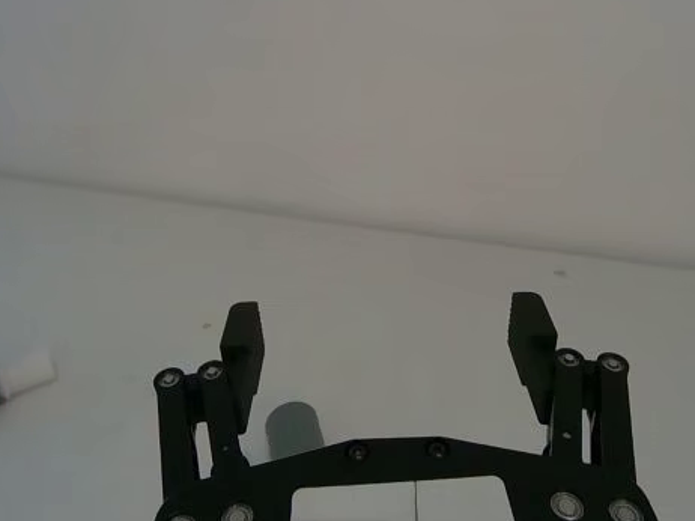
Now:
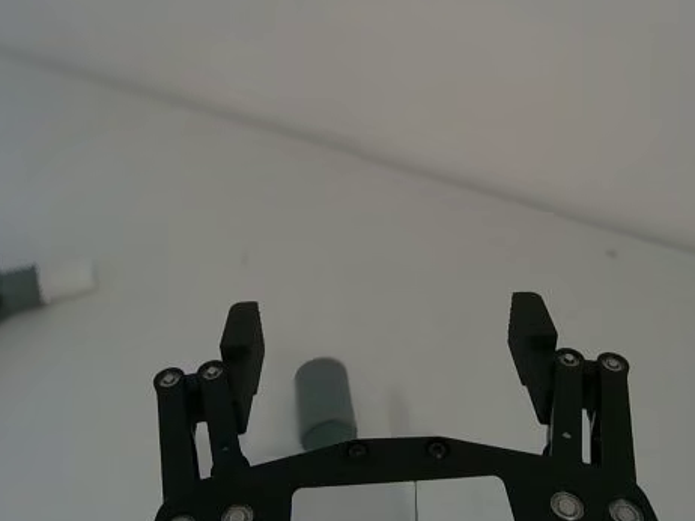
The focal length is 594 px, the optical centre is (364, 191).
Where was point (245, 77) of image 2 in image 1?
[189, 160]
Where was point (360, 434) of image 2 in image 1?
hidden
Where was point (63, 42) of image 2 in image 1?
[5, 152]
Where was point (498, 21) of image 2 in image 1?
[417, 73]
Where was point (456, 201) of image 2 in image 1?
[405, 244]
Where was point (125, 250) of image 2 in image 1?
[84, 336]
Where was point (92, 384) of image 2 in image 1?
[60, 469]
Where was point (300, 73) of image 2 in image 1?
[240, 148]
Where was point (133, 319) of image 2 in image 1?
[97, 400]
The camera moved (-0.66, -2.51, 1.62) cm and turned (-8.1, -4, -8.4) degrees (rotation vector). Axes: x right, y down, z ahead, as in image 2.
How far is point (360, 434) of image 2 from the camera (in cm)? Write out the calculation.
Same point in image 1: hidden, so can't triangulate
Depth ≈ 28.7 cm
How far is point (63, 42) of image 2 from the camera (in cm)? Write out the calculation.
Same point in image 1: (5, 152)
Lens distortion: small
Corrected for the turn = (5, 152) rotated by (8.1, 4, 8.4) degrees = (67, 21)
Parallax in y = 21 - 42 = -21 px
Pixels from centre = 21 - 191 = -170 px
Depth = (focal length · move down - pixels from centre · move ahead) / parallax = (594 · (-2.51) - (-170) · 1.62) / (-21) = (-1490.94 - (-275.4)) / (-21) = -1215.54 / (-21) = 57.9 cm
